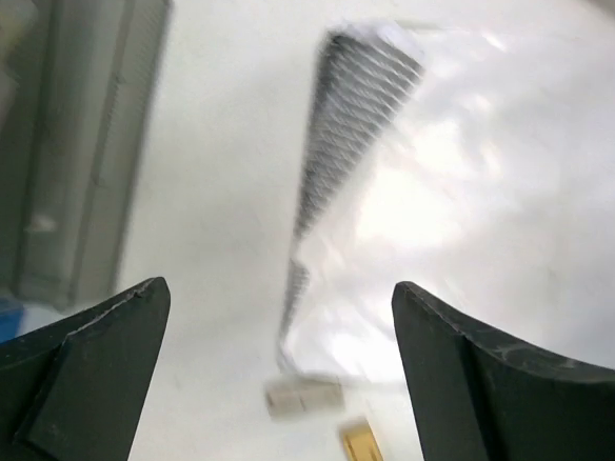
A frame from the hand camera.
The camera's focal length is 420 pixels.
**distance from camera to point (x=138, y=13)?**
12.2 in

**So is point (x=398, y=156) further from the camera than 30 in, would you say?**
no

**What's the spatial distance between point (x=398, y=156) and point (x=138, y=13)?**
8.8 in

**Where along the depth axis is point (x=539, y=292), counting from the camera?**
11.5 in

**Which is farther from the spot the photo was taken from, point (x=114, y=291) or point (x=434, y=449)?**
point (x=114, y=291)

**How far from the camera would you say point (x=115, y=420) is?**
4.2 in

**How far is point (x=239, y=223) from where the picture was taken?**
12.1 in

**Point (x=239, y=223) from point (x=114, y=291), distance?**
4.4 in

